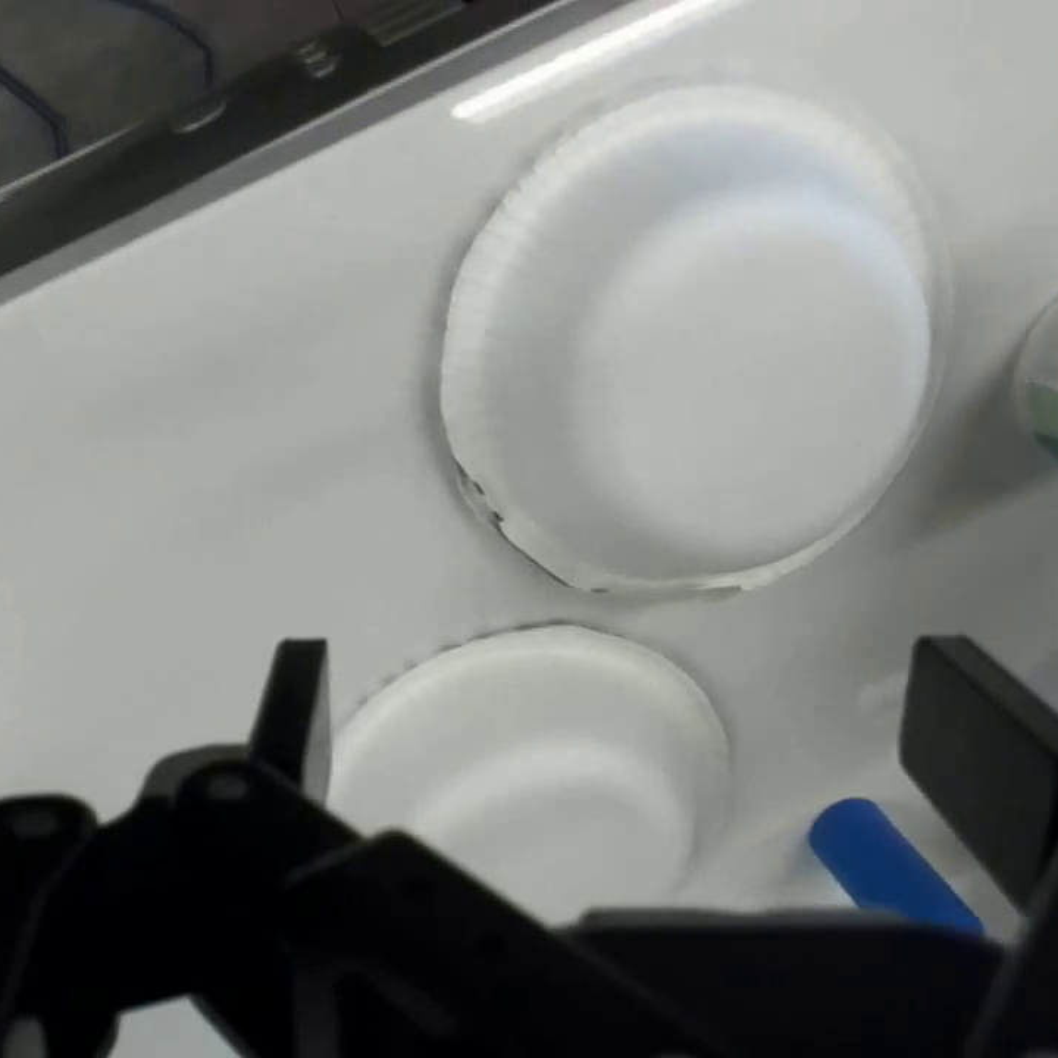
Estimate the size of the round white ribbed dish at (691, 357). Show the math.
Real span ≈ 13.8 cm
Edge pixels: (694, 85), (694, 587)
Span in the image = 587 - 85 = 502 px
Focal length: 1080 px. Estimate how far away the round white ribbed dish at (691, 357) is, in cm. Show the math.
Depth = focal length · real span / span in the image = 1080 · 13.8 / 502 = 29.7 cm
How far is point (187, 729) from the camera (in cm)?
34.0
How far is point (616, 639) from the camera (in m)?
0.353
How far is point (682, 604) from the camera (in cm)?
35.7
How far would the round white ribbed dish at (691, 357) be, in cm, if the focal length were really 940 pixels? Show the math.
Depth = focal length · real span / span in the image = 940 · 13.8 / 502 = 25.8 cm
